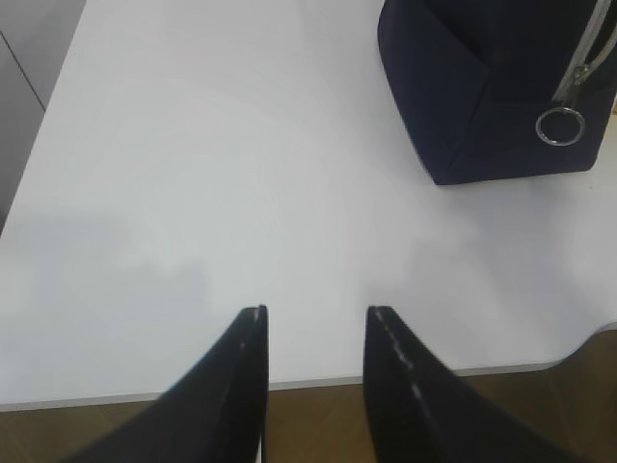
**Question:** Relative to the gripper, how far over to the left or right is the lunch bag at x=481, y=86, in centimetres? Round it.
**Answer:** right by 11

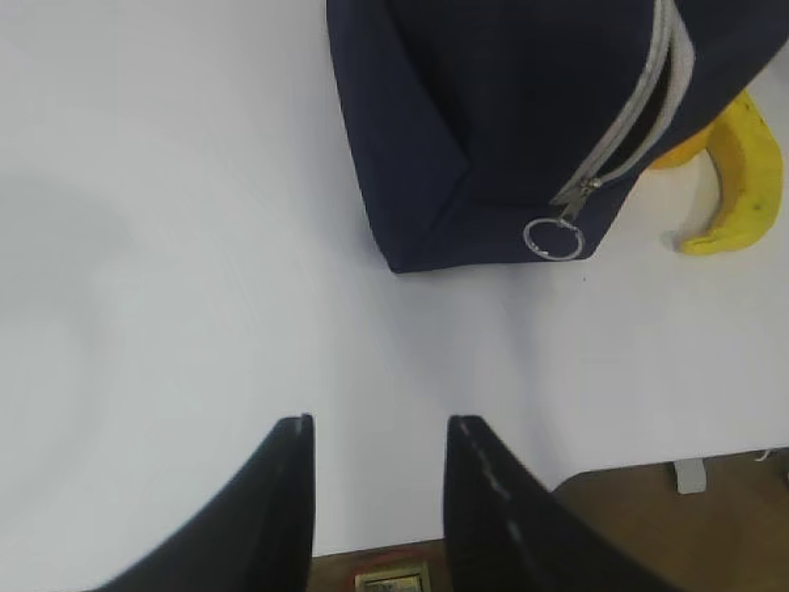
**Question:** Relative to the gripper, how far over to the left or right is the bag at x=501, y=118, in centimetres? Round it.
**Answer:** right by 5

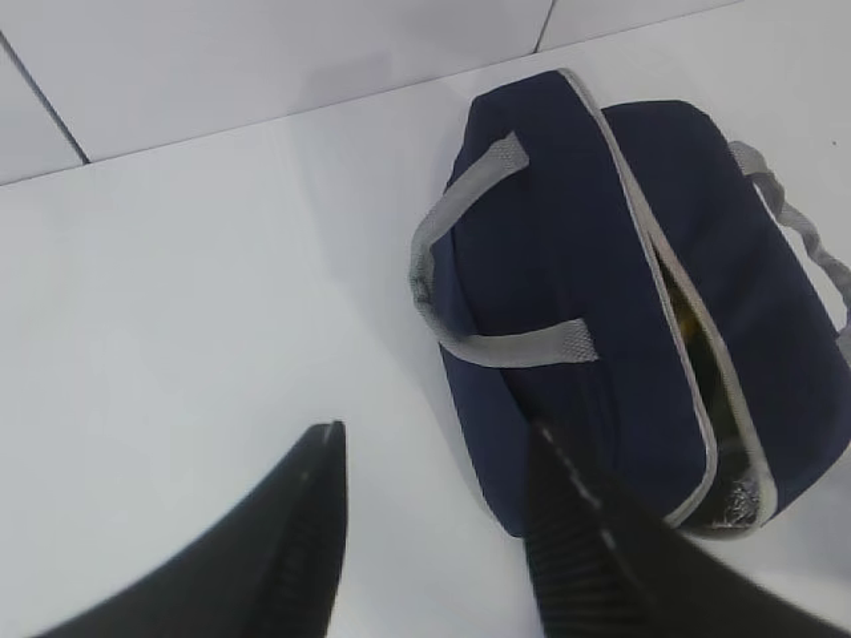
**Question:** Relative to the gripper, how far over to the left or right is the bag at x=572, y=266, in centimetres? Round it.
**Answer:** right by 6

